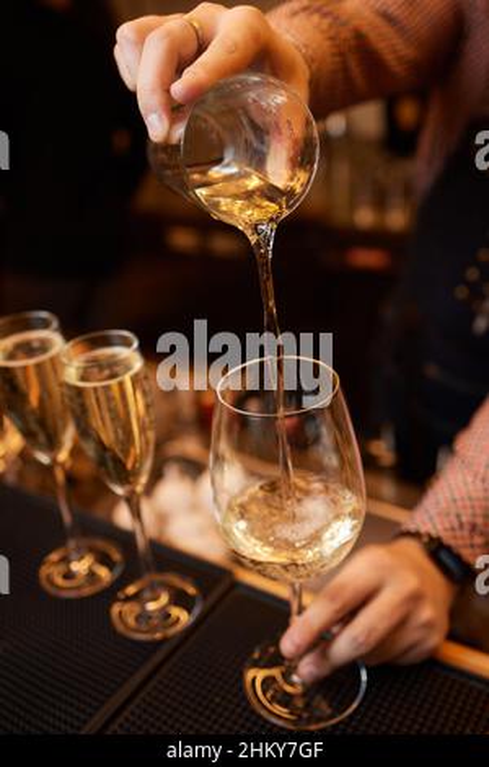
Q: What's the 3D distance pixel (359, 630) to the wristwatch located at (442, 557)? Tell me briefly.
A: It's about 5 in.
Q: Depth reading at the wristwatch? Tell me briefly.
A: 39 in from the camera.
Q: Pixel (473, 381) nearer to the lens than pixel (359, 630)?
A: no
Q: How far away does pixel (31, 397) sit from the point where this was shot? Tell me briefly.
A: I'd say 40 in.
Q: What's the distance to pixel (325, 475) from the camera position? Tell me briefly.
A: 35 in or so.
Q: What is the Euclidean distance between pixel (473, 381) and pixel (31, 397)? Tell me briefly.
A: Looks like 25 in.
